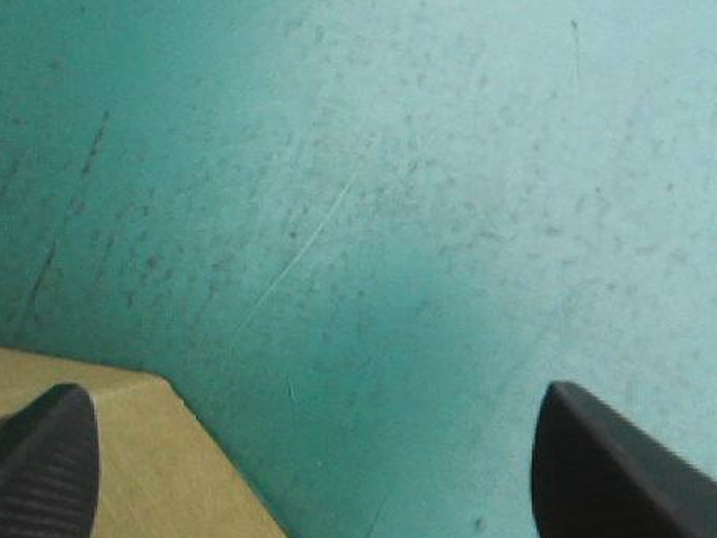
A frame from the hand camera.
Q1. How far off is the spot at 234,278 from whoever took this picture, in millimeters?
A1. ~272 mm

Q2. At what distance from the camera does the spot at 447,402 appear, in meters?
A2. ~0.27 m

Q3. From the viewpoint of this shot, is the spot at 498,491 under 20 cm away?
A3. nope

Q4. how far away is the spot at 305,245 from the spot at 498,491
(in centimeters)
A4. ~10 cm

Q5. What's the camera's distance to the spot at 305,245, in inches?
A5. ~11 in

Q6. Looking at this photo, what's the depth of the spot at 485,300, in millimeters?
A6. ~267 mm

